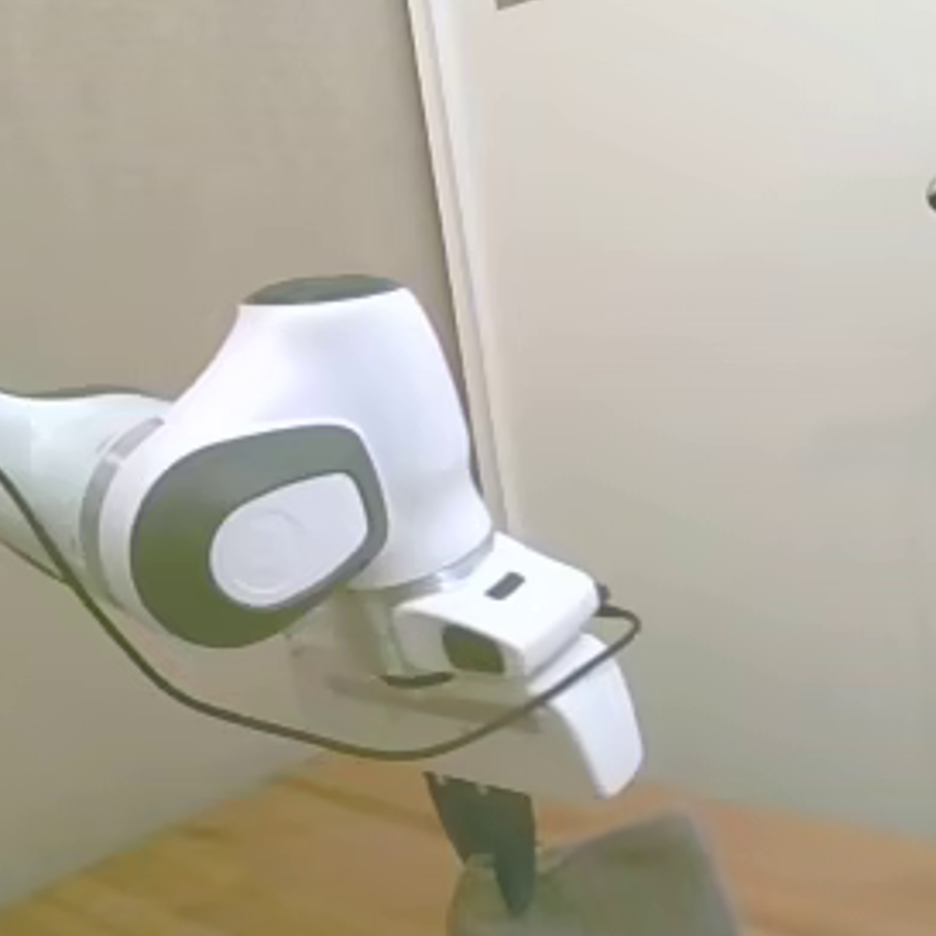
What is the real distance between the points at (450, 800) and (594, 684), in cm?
13.8
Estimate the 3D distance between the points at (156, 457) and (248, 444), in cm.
3.7
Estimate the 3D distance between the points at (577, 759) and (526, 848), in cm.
12.1
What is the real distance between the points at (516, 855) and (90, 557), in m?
0.28
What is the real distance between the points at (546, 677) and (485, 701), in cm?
5.4
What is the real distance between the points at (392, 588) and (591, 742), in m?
0.12
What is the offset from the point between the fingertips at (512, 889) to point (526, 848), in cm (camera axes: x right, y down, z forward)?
0.8, -2.6, -1.7
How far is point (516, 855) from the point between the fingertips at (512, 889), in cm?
3.5
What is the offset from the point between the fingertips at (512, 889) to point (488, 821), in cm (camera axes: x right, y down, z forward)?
-1.1, -4.5, -3.9
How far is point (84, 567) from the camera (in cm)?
57.7
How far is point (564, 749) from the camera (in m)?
0.64
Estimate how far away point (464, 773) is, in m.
0.70
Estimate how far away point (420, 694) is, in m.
0.68
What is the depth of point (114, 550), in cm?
54.2
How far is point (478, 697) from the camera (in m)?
0.65
